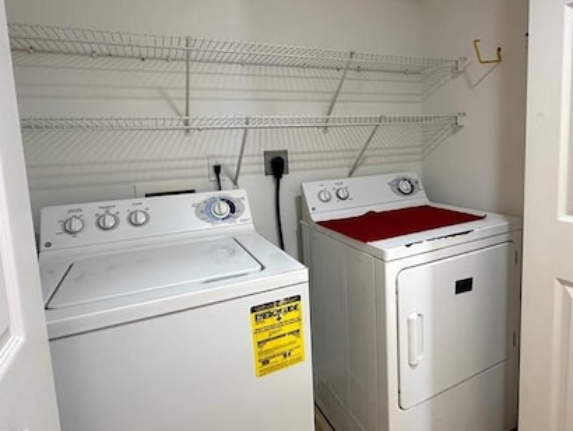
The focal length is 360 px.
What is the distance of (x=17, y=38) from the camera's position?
1484mm

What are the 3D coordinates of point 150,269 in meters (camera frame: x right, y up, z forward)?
(-0.44, -0.17, 1.28)

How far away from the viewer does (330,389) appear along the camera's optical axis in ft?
6.21

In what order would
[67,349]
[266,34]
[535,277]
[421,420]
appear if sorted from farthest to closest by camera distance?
1. [266,34]
2. [421,420]
3. [535,277]
4. [67,349]

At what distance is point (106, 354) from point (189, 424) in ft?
1.05

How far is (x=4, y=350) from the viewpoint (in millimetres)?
634

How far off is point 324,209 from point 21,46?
4.82 feet

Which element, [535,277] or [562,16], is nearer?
[562,16]

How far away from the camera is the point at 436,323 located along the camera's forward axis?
1.43 m

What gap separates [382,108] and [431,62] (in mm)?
387

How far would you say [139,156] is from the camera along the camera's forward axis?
176cm

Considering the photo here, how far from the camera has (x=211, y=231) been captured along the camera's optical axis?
166cm

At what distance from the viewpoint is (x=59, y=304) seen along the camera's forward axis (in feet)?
3.50

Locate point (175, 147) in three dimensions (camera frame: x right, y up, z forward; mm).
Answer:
(-527, 340, 1803)

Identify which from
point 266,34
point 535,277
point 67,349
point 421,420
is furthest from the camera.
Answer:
point 266,34

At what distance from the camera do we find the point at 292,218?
205cm

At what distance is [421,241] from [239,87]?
1.17 meters

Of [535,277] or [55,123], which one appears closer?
[535,277]

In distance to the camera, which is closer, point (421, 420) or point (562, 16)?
point (562, 16)

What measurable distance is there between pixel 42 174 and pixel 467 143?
6.82 feet

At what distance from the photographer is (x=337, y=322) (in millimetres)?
1701

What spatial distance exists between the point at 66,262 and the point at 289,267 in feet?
2.78

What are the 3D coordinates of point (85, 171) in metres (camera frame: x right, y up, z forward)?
(-0.87, 0.21, 1.69)
